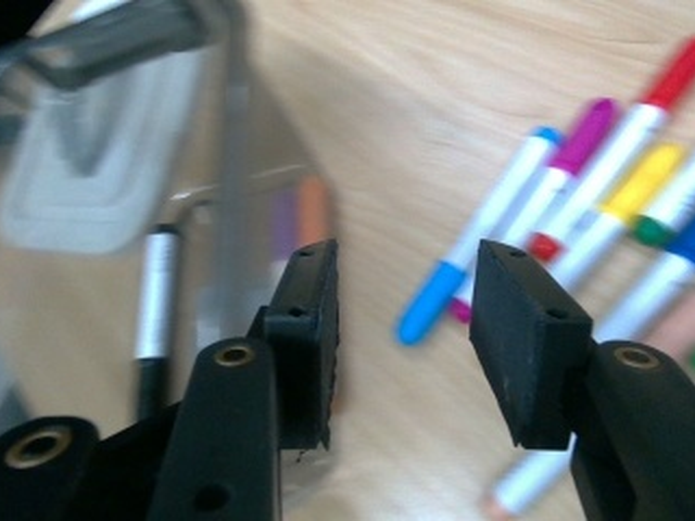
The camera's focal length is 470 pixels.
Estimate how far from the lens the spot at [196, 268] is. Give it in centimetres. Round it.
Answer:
32 cm, roughly.
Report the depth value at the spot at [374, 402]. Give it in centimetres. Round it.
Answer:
25 cm, roughly.
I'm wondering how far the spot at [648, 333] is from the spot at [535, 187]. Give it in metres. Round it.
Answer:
Somewhere around 0.08 m.
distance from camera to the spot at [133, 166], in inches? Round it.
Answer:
Roughly 14 in.
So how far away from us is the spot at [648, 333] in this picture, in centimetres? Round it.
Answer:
20 cm, roughly.
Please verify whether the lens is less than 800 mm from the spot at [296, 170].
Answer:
yes
